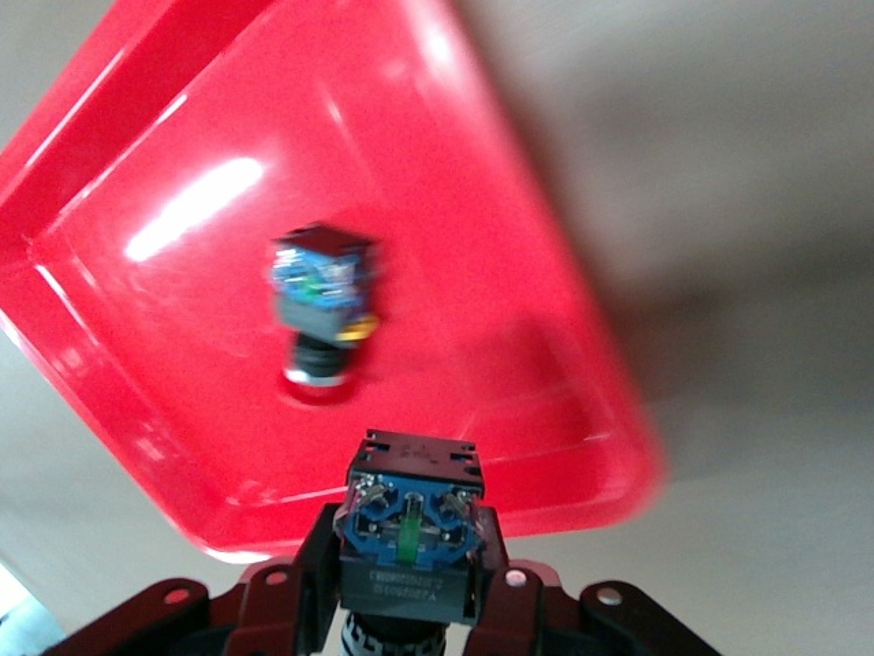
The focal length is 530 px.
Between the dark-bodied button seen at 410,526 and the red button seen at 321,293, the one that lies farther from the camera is the red button.
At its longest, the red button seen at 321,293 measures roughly 7.3 cm.
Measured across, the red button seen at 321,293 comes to 4.0 cm.
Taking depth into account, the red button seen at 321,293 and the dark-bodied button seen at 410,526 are 11.4 cm apart.
